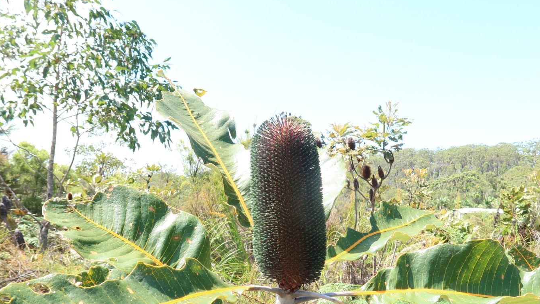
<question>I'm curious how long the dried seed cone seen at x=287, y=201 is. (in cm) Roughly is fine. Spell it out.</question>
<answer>Seventeen centimetres.</answer>
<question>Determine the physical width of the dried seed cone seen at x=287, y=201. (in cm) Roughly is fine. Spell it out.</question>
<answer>Seven centimetres.</answer>
